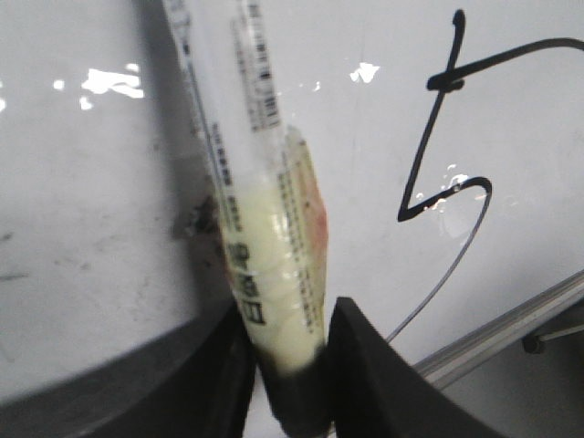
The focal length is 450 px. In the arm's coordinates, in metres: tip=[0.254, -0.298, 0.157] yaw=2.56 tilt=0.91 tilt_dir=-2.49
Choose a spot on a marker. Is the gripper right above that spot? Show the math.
Marker: at (265, 228)
Where the gripper would land: (290, 328)
Offset right in the image ≈ -0.023 m
Offset up in the image ≈ 0.009 m
Image right, in the arm's axes = (cos(yaw), sin(yaw)) = (cos(2.56), sin(2.56)) = (-0.836, 0.549)
Image up, in the arm's axes = (-sin(yaw), cos(yaw)) = (-0.549, -0.836)
Move = offset right × image right + offset up × image up = -0.023 × (-0.836, 0.549) + 0.009 × (-0.549, -0.836) = (0.014, -0.020) m
Goal = tip + move = (0.254, -0.298) + (0.014, -0.020) = (0.268, -0.318) m
Length of the move = √(0.014² + (-0.020)²) = 0.024 m
Lined up (within 0.02 m)? 0.024 ≥ 0.02, so no
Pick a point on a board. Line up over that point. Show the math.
Board: at (82, 228)
Where the gripper would land: (290, 328)
Offset right in the image ≈ -0.053 m
Offset up in the image ≈ 0.012 m
Image right, in the arm's axes = (cos(yaw), sin(yaw)) = (cos(2.56), sin(2.56)) = (-0.836, 0.549)
Image up, in the arm's axes = (-sin(yaw), cos(yaw)) = (-0.549, -0.836)
Move = offset right × image right + offset up × image up = -0.053 × (-0.836, 0.549) + 0.012 × (-0.549, -0.836) = (0.038, -0.039) m
Goal = tip + move = (0.254, -0.298) + (0.038, -0.039) = (0.292, -0.337) m
Length of the move = √(0.038² + (-0.039)²) = 0.054 m
Lined up already (within 0.02 m)? 0.054 ≥ 0.02, so no
